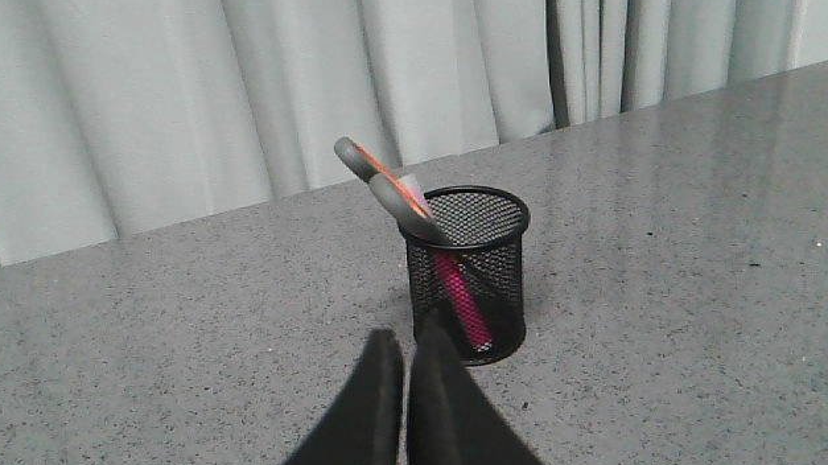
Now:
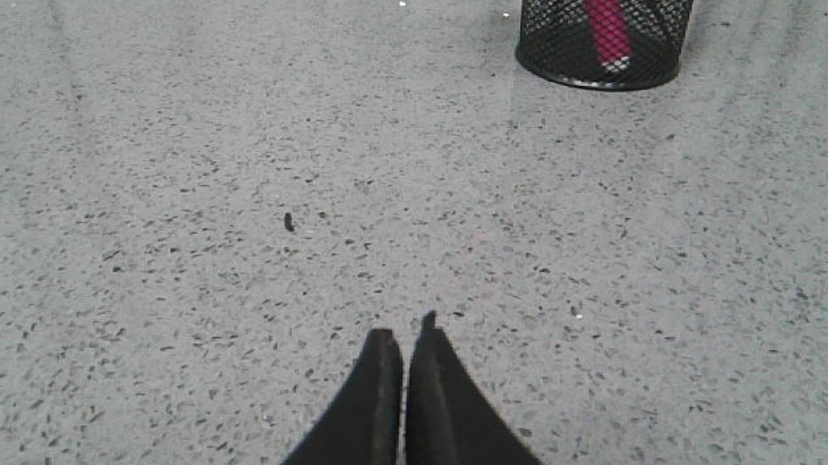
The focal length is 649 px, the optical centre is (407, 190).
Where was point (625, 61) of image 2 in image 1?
[487, 345]
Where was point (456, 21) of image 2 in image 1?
[365, 304]
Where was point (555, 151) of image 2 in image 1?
hidden
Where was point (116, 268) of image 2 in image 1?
out of view
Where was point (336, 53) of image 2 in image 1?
[283, 360]
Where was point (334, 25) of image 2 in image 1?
[275, 327]
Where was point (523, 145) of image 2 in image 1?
hidden
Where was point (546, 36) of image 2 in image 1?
hidden
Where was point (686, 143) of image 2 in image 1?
[535, 408]
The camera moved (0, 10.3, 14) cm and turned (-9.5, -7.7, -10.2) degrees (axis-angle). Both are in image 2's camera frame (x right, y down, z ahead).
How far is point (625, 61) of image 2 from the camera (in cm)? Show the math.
Match in image 1: (487, 345)
Lens distortion: small
Corrected for the turn = (487, 345) rotated by (9.5, 7.7, 10.2) degrees = (554, 257)
Disparity in y = 257 - 61 = 196 px
Pixels from centre = 257 - 190 = 67 px
Depth = (focal length * move down - pixels from centre * move ahead) / disparity = (649 * 10.3 - 67 * 14) / 196 = (6684.7 - 938) / 196 = 5746.7 / 196 = 29.3 cm
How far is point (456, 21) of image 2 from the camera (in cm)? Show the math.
Match in image 1: (365, 304)
Lens distortion: small
Corrected for the turn = (365, 304) rotated by (9.5, 7.7, 10.2) degrees = (442, 194)
Disparity in y = 194 - 21 = 173 px
Pixels from centre = 194 - 190 = 4 px
Depth = (focal length * move down - pixels from centre * move ahead) / disparity = (649 * 10.3 - 4 * 14) / 173 = (6684.7 - 56) / 173 = 6628.7 / 173 = 38.3 cm
